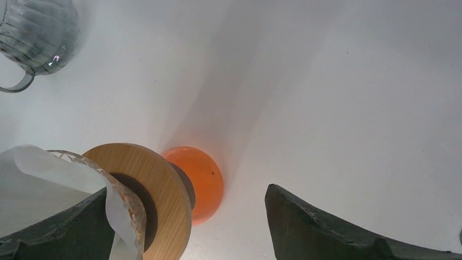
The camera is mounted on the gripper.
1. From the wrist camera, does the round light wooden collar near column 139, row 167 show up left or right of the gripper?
left
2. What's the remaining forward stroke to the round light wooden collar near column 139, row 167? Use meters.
0.029
